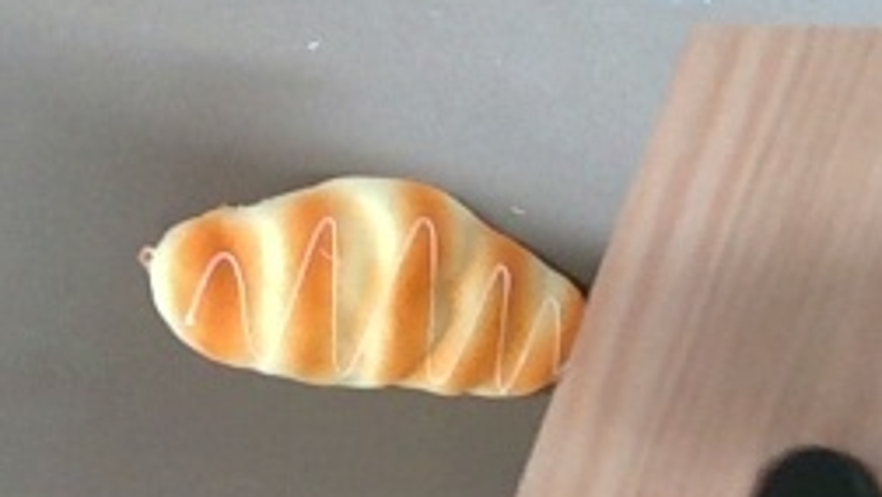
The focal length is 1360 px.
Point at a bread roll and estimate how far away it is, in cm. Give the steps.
Position in the image: (365, 295)
Edges: (356, 385), (370, 179)
Span in pixels = sqrt((370 - 356)^2 + (385 - 179)^2) = 206 px
Actual span ≈ 5.9 cm
Depth = focal length * actual span / span in pixels = 1360 * 5.9 / 206 = 39.0 cm
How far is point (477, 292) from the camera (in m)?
0.396
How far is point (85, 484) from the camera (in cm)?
41.0
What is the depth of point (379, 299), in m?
0.382
